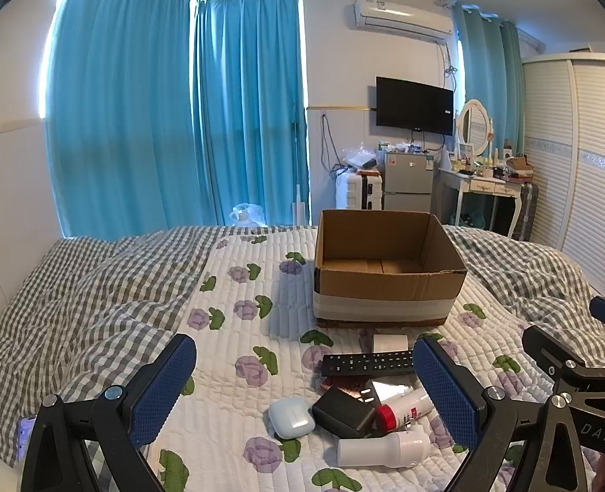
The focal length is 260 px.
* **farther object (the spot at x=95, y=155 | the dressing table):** the dressing table
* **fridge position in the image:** x=407, y=180
